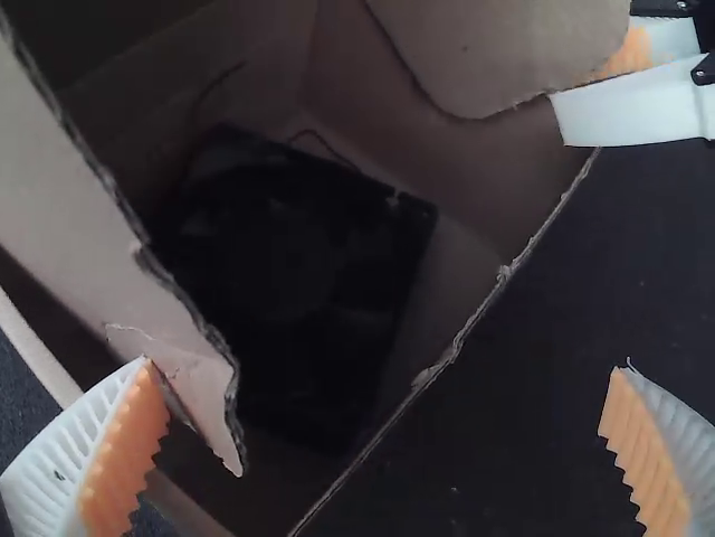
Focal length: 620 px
Seen from the camera, the mat near (581, 291) lies at a depth of 26 cm.
The z-distance from the camera to the spot at (484, 444) is 22 cm.
Between the spot at (487, 514) and the spot at (669, 348), the object deeper in the scene is the spot at (669, 348).
Seen from the camera, the spot at (283, 102) lies at a depth of 27 cm.
From where the picture was taken, the spot at (404, 162) is about 27 cm away.
